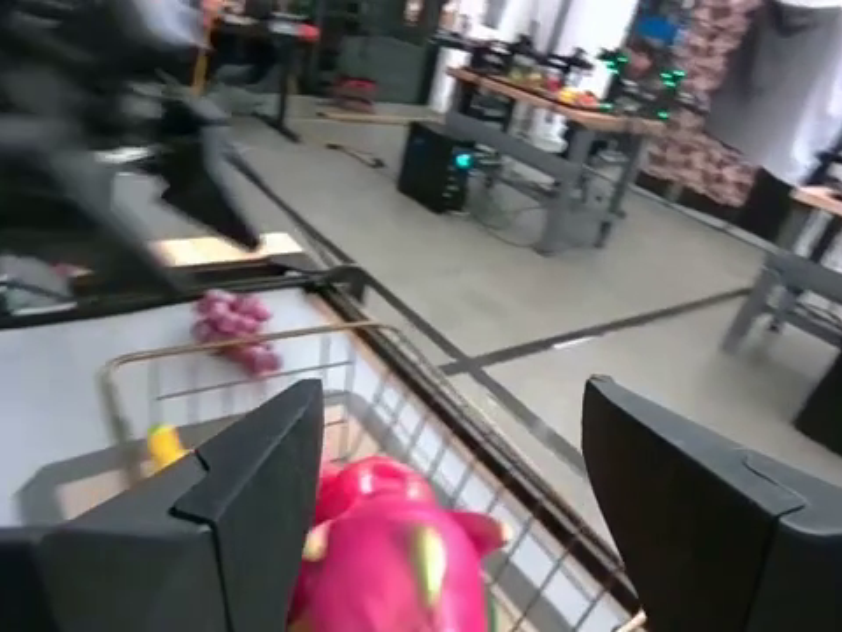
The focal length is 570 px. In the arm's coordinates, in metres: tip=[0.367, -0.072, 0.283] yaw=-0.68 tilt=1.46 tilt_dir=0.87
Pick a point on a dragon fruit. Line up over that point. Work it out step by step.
Dragon fruit: pixel (399, 545)
Where the gripper would land: below the image
Offset right in the image ≈ 0.012 m
Offset up in the image ≈ 0.088 m
Image right, in the arm's axes = (cos(yaw), sin(yaw)) = (cos(-0.68), sin(-0.68)) = (0.778, -0.629)
Image up, in the arm's axes = (-sin(yaw), cos(yaw)) = (0.629, 0.778)
Move = offset right · image right + offset up · image up = 0.012 · (0.778, -0.629) + 0.088 · (0.629, 0.778) = (0.065, 0.061) m
Target = tip + move = (0.367, -0.072) + (0.065, 0.061) = (0.432, -0.011) m
Distance to move = √(0.065² + 0.061²) = 0.089 m
Already lined up (within 0.02 m)? 0.089 ≥ 0.02, so no
